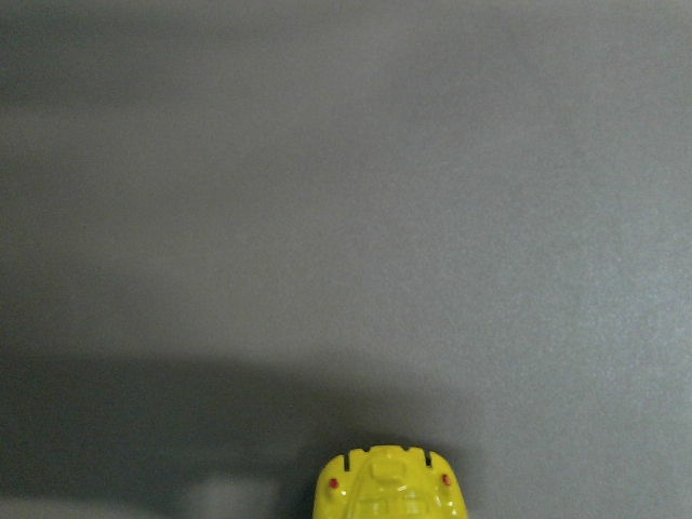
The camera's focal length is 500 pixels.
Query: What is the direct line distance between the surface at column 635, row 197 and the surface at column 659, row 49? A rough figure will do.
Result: 5cm.
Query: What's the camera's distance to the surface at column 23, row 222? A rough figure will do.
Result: 15cm.
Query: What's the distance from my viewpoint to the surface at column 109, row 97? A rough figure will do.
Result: 15cm.
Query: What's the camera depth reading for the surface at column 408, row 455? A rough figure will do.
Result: 15cm.
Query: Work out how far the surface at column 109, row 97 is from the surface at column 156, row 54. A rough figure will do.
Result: 2cm.
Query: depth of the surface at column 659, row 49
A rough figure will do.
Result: 16cm.
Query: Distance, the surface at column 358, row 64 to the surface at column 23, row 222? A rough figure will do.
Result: 11cm.
